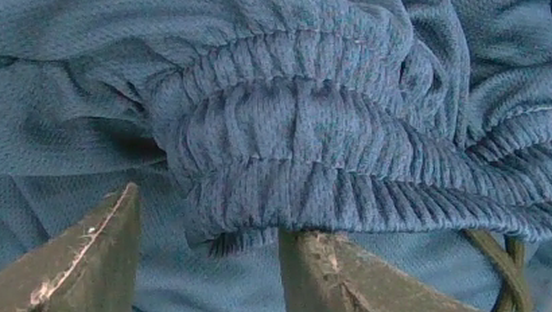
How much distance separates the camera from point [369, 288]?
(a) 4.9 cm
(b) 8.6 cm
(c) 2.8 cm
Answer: b
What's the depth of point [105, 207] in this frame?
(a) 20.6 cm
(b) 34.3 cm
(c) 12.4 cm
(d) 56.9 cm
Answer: c
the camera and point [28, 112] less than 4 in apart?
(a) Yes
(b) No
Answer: b
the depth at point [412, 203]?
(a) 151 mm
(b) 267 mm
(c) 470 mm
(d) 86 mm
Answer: a
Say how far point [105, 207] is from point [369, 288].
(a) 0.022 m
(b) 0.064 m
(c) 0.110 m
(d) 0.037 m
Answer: b
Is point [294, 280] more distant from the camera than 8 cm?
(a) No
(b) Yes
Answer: b
